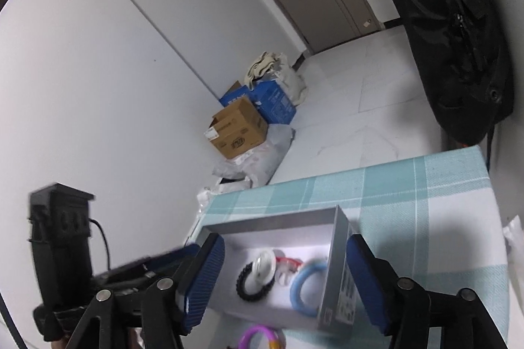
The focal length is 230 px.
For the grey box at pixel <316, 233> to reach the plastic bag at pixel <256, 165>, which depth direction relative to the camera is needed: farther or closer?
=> farther
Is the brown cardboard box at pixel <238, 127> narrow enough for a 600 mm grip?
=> yes
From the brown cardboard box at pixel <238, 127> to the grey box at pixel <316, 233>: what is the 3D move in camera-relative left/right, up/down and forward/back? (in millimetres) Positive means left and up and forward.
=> -269, -301, -896
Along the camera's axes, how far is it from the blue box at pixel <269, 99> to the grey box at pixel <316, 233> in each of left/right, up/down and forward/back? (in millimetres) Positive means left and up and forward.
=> -131, -507, -1071
